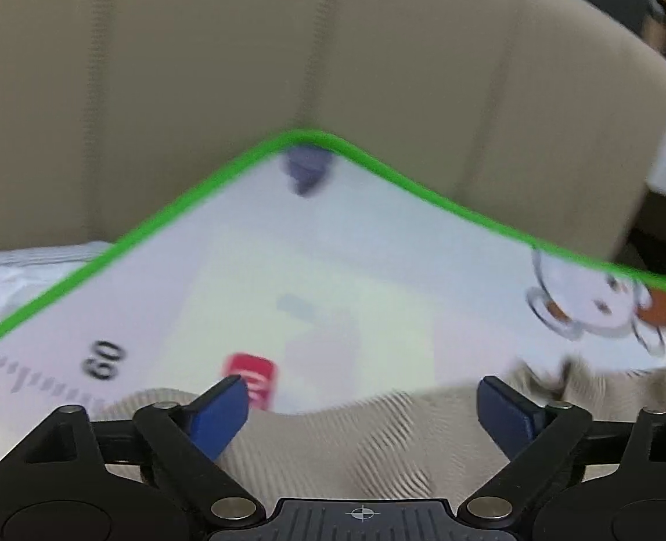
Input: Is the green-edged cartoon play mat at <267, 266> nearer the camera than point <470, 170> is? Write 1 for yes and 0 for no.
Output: 1
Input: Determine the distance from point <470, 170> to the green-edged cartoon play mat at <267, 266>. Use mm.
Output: 243 mm
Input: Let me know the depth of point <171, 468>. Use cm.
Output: 7.3 cm
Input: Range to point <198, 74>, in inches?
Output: 13.2 in
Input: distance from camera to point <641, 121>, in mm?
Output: 472 mm
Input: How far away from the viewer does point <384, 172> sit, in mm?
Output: 420 mm
